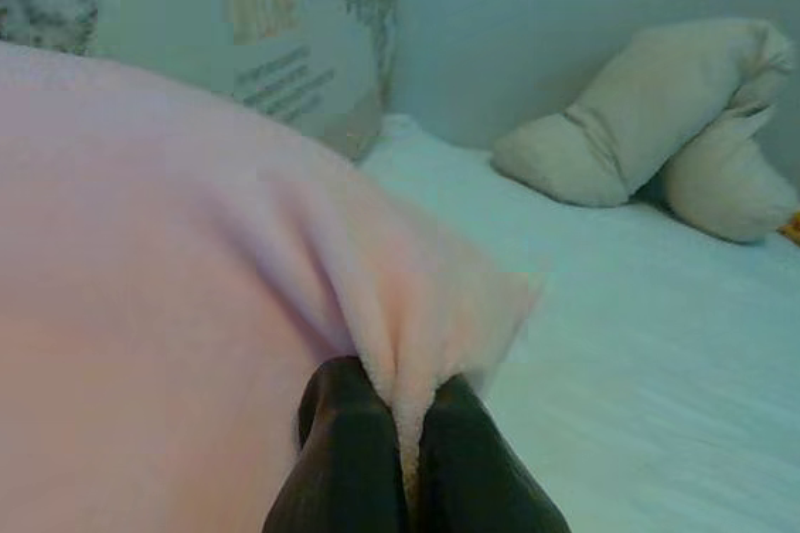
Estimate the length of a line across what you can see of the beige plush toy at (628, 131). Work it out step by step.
Physical size ≈ 35.7 cm
Edge pixels: (511, 131), (759, 131)
Apparent size = 759 − 511 = 248 px
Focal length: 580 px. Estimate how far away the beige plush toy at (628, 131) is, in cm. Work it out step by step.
Distance = focal length × physical size / apparent size = 580 × 35.7 / 248 = 83.5 cm
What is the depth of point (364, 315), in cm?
8.8
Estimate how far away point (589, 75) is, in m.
0.918
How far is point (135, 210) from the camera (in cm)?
11.5
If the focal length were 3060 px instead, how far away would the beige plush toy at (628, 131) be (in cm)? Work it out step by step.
Distance = focal length × physical size / apparent size = 3060 × 35.7 / 248 = 440.5 cm
